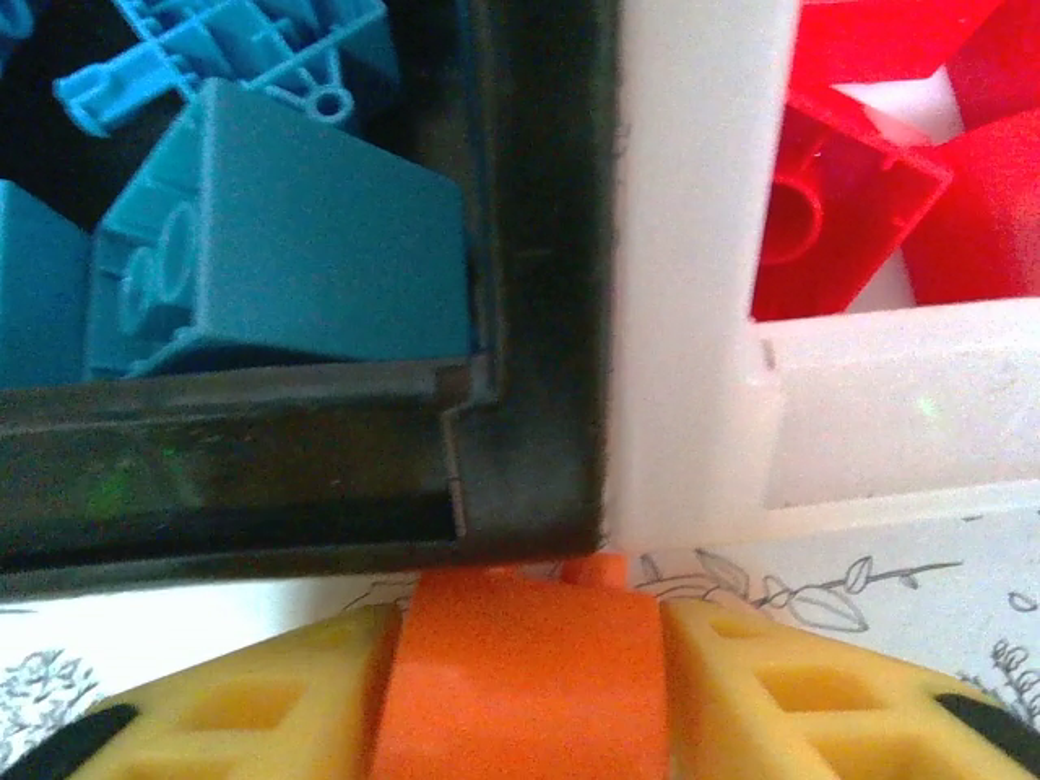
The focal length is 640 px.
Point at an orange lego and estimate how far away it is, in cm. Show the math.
Position in the image: (520, 658)
Edge pixels: (390, 676), (665, 676)
Span in pixels = 665 − 390 = 275 px
True span ≈ 3.2 cm
Depth = focal length × true span ÷ span in pixels = 640 × 3.2 ÷ 275 = 7.4 cm
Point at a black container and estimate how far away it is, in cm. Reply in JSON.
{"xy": [325, 463], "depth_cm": 6.1}
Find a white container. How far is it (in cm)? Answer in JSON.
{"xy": [691, 244], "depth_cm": 4.8}
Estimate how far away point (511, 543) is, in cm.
6.6
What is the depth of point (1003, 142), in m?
0.093
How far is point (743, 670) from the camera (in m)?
0.069
